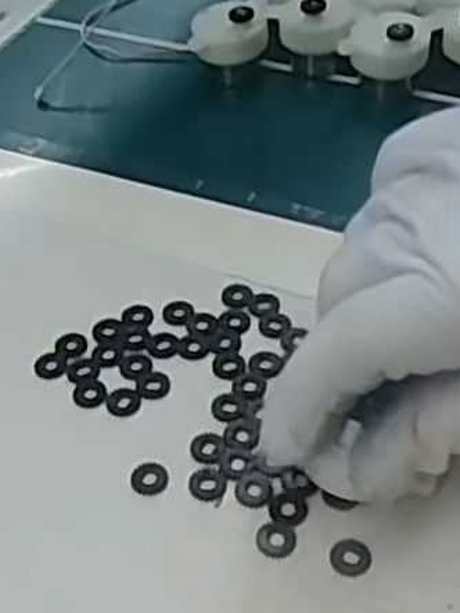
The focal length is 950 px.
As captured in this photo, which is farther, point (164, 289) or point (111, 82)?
point (111, 82)

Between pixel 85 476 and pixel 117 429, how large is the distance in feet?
0.062

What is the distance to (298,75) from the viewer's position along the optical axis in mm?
418

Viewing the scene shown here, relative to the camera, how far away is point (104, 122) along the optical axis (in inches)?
15.96

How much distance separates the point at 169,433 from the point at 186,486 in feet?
0.063

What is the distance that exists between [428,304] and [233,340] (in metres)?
0.104

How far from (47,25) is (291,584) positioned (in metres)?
0.317

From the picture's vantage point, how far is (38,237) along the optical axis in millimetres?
350

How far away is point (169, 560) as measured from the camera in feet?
0.832

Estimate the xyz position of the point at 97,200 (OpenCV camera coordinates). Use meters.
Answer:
(-0.051, -0.040, 0.362)

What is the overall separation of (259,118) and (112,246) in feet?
0.331

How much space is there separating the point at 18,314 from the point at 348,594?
14.9cm

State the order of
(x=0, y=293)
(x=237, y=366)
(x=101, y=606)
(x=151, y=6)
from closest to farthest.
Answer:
(x=101, y=606)
(x=237, y=366)
(x=0, y=293)
(x=151, y=6)

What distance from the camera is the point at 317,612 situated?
0.242m

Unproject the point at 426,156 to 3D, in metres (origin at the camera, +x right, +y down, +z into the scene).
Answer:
(0.050, -0.038, 0.246)

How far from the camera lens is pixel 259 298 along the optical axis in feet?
1.053

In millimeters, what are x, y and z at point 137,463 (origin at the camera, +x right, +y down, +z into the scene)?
(-27, 46, 275)

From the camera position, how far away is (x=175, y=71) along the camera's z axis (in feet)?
1.410

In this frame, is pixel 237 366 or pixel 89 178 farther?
pixel 89 178

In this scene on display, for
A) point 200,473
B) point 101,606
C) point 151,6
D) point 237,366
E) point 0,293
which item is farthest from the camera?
point 151,6

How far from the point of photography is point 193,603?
245mm

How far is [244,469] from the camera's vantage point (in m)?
0.271
